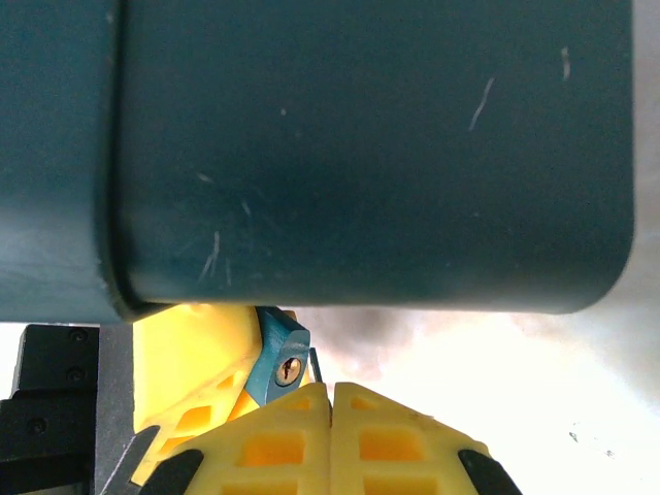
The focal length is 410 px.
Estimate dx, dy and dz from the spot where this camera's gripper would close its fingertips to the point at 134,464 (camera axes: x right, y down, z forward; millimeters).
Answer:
(-54, 22, 15)

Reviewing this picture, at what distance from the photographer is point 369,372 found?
20.5 centimetres

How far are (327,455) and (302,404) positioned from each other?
0.062 feet

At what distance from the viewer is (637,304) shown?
0.313ft

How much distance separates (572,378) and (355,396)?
67 mm

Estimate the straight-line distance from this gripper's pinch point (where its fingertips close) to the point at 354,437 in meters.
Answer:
0.026

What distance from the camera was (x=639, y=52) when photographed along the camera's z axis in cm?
9.4

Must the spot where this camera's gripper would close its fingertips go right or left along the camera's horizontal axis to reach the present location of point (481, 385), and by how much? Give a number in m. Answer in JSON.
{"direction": "right", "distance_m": 0.052}

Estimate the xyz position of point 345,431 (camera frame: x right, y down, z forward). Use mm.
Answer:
(3, 31, 69)

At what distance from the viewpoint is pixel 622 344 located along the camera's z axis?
0.324ft

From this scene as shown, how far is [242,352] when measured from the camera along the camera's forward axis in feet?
0.349

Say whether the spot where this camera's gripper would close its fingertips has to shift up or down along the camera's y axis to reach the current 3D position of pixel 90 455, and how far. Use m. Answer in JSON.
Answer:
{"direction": "down", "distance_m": 0.035}

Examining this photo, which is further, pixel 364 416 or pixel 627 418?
pixel 627 418

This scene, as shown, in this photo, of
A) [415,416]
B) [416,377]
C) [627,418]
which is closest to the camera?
[415,416]

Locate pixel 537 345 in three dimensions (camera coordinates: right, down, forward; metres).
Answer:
(0.062, 0.028, 0.120)

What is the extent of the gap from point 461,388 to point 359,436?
0.092 m

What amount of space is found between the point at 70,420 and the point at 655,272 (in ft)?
0.586

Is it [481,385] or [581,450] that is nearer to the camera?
[581,450]

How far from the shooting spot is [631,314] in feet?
0.317

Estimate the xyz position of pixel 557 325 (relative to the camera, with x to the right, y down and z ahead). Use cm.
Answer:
(6.4, 2.1, 11.4)

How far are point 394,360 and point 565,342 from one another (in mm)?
86

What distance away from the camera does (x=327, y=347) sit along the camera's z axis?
0.820ft

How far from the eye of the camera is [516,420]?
12.7 cm

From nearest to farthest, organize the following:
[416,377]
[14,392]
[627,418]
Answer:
[627,418], [14,392], [416,377]

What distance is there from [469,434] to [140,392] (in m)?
0.111

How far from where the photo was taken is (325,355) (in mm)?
253
